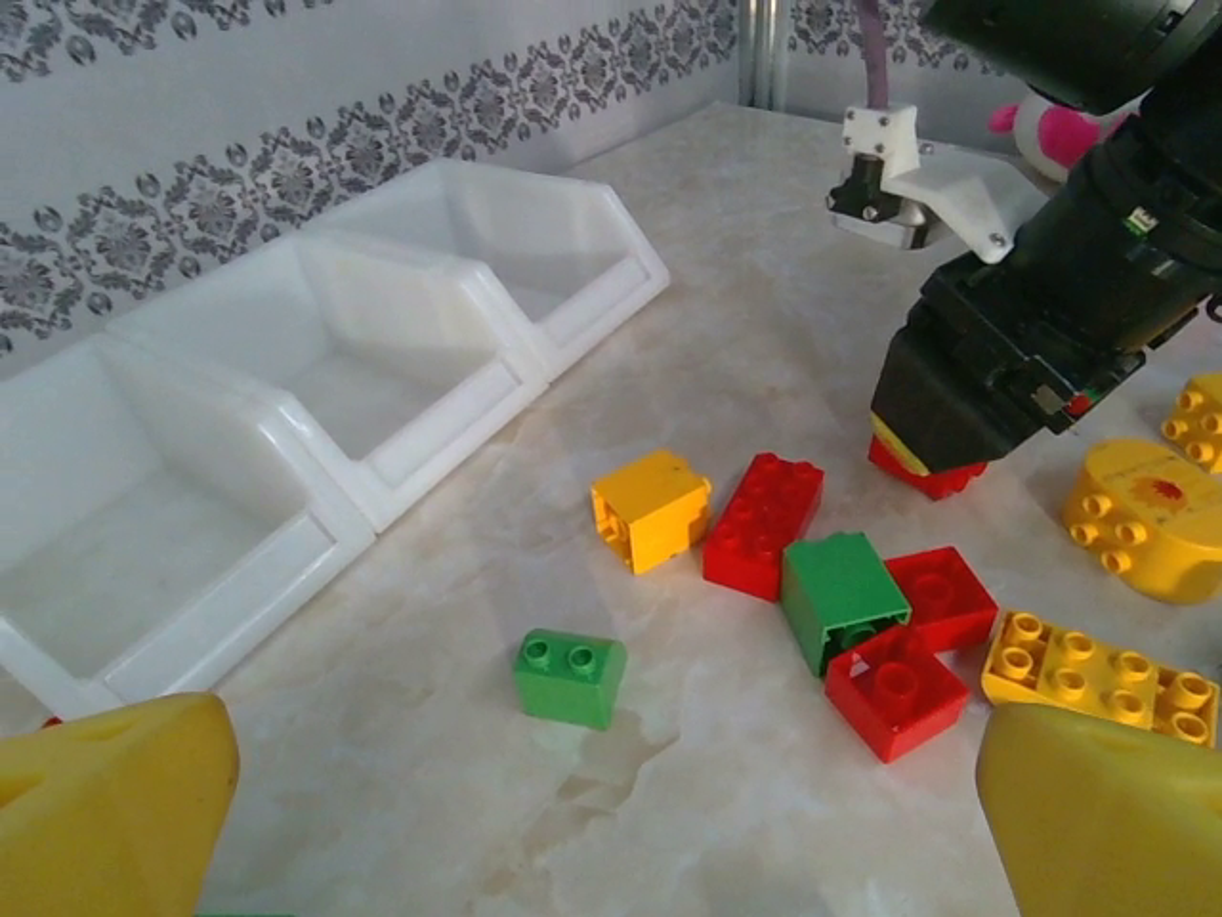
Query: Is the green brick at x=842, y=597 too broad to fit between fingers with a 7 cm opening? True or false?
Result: False
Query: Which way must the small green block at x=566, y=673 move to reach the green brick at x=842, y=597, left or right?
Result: Right
